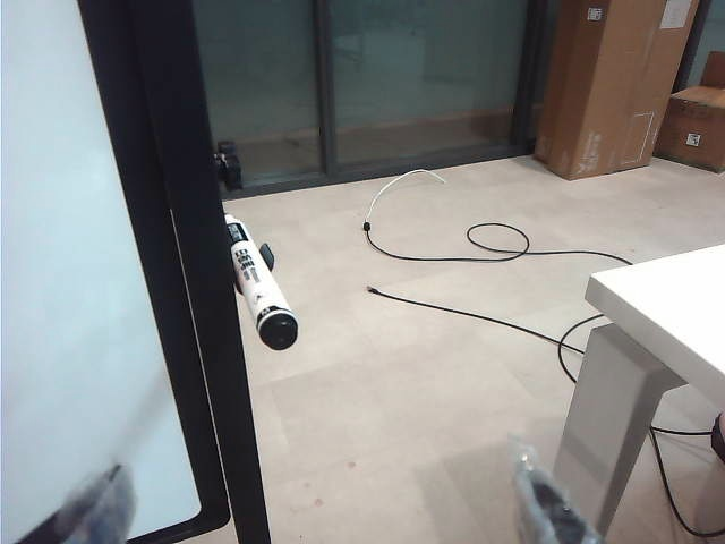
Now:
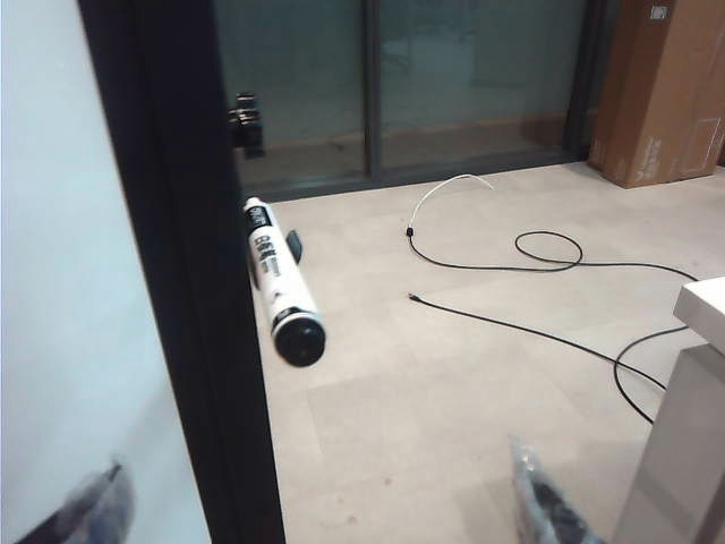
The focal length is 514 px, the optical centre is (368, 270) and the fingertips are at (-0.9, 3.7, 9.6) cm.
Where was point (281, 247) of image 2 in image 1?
[256, 258]
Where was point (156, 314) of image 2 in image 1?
[156, 315]
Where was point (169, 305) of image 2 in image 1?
[167, 308]
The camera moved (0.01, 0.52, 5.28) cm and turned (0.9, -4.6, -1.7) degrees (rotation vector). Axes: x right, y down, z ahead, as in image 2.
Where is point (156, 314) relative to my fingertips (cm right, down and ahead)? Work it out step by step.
Same point in image 1: (156, 315)
Lens distortion: small
Corrected for the turn = (156, 315) rotated by (-0.9, 4.6, 1.7) degrees = (201, 316)
Parallax in x = 201 - 156 = 45 px
Pixels from centre = 201 - 368 = -167 px
Depth = (focal length * move right - pixels from centre * move ahead) / parallax = (514 * 0.01 - (-167) * 5.28) / 45 = (5.14 - (-881.76)) / 45 = 886.9 / 45 = 19.7 cm
Right of the camera = (x - centre x) * depth / focal length = (156 - 368) * 19.7 / 514 = -8.1 cm
Down from the camera = (y - centre y) * depth / focal length = (314 - 270) * 19.7 / 514 = 1.7 cm
Offset = (right, down, depth) - fingertips = (-8.1, 1.7, 19.7) - (-0.9, 3.7, 9.6) = (-7.2, -2.0, 10.1) cm
Between the fingers? no
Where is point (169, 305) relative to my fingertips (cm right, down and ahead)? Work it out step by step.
Same point in image 1: (167, 308)
Lens distortion: small
Corrected for the turn = (167, 308) rotated by (-0.9, 4.6, 1.7) degrees = (212, 310)
Parallax in x = 212 - 169 = 43 px
Pixels from centre = 212 - 368 = -156 px
Depth = (focal length * move right - pixels from centre * move ahead) / parallax = (514 * 0.01 - (-156) * 5.28) / 43 = (5.14 - (-823.68)) / 43 = 828.82 / 43 = 19.3 cm
Right of the camera = (x - centre x) * depth / focal length = (169 - 368) * 19.3 / 514 = -7.5 cm
Down from the camera = (y - centre y) * depth / focal length = (305 - 270) * 19.3 / 514 = 1.3 cm
Offset = (right, down, depth) - fingertips = (-7.5, 1.3, 19.3) - (-0.9, 3.7, 9.6) = (-6.6, -2.4, 9.7) cm
Between the fingers? no
